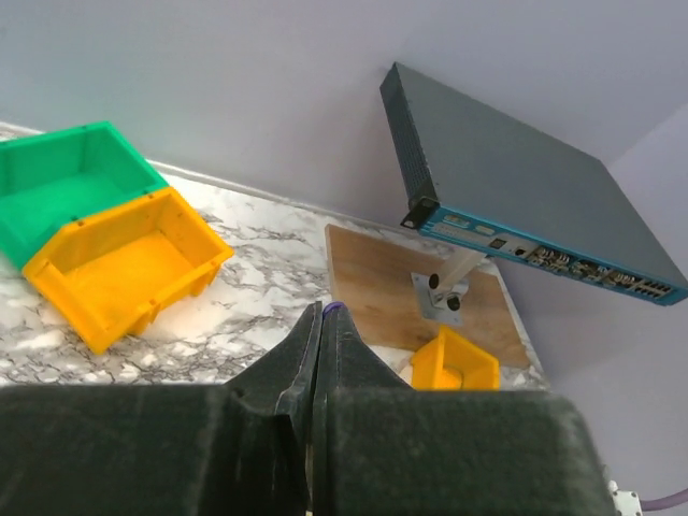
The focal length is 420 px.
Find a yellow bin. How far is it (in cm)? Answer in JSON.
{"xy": [115, 266], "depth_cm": 51.2}
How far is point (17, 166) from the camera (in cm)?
47.0
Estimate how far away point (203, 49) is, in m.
0.528
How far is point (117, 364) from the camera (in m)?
0.455
